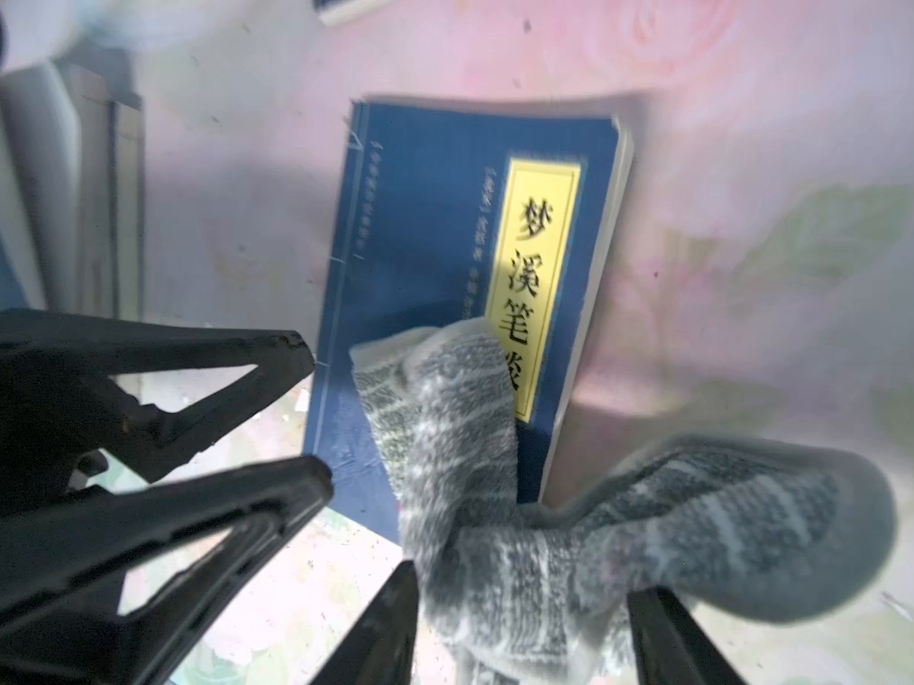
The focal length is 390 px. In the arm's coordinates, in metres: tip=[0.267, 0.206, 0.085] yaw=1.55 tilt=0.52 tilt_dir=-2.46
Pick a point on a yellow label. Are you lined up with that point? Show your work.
Yellow label: pixel (542, 184)
Spot straight below the gripper: (533, 555)
Offset right in the picture ≈ -0.012 m (as if seen from straight overhead; perspective puts the point's pixel right of the landing spot)
Offset up in the picture ≈ 0.104 m
Picture right, in the arm's axes = (cos(yaw), sin(yaw)) = (cos(1.55), sin(1.55)) = (0.021, 1.000)
Picture up, in the arm's axes = (-sin(yaw), cos(yaw)) = (-1.000, 0.021)
Move = offset right × picture right + offset up × picture up = -0.012 × (0.021, 1.000) + 0.104 × (-1.000, 0.021) = (-0.104, -0.010) m
Goal = tip + move = (0.267, 0.206) + (-0.104, -0.010) = (0.163, 0.196) m
Length of the move = √((-0.104)² + (-0.010)²) = 0.104 m
Lined up (within 0.02 m)? 0.104 ≥ 0.02, so no
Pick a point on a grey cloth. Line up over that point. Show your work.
Grey cloth: pixel (684, 536)
Spot straight below the gripper: (533, 555)
Offset right in the picture ≈ 0.036 m
Offset up in the picture ≈ 0.012 m
Picture right, in the arm's axes = (cos(yaw), sin(yaw)) = (cos(1.55), sin(1.55)) = (0.021, 1.000)
Picture up, in the arm's axes = (-sin(yaw), cos(yaw)) = (-1.000, 0.021)
Move = offset right × picture right + offset up × picture up = 0.036 × (0.021, 1.000) + 0.012 × (-1.000, 0.021) = (-0.011, 0.036) m
Goal = tip + move = (0.267, 0.206) + (-0.011, 0.036) = (0.256, 0.242) m
Length of the move = √((-0.011)² + 0.036²) = 0.038 m
Lined up to begin with (within 0.02 m)? 0.038 ≥ 0.02, so no
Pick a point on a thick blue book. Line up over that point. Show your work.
Thick blue book: pixel (478, 215)
Spot straight below the gripper: (533, 555)
Offset right in the picture ≈ -0.039 m
Offset up in the picture ≈ 0.095 m
Picture right, in the arm's axes = (cos(yaw), sin(yaw)) = (cos(1.55), sin(1.55)) = (0.021, 1.000)
Picture up, in the arm's axes = (-sin(yaw), cos(yaw)) = (-1.000, 0.021)
Move = offset right × picture right + offset up × picture up = -0.039 × (0.021, 1.000) + 0.095 × (-1.000, 0.021) = (-0.096, -0.037) m
Goal = tip + move = (0.267, 0.206) + (-0.096, -0.037) = (0.171, 0.169) m
Length of the move = √((-0.096)² + (-0.037)²) = 0.103 m
Lined up to begin with (within 0.02 m)? 0.103 ≥ 0.02, so no
